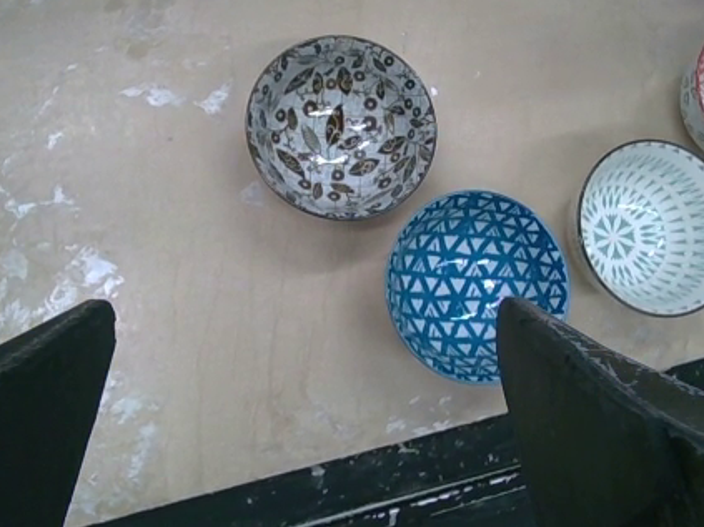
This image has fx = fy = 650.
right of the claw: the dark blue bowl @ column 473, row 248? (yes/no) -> Yes
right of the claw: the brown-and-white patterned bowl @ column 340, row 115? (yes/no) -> Yes
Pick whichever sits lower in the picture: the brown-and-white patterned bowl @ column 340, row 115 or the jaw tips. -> The jaw tips
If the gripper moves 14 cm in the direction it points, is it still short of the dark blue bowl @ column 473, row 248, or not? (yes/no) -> Yes
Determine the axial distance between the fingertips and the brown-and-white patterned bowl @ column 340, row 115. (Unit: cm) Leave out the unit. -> 26.2
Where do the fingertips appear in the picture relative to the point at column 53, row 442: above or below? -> Above
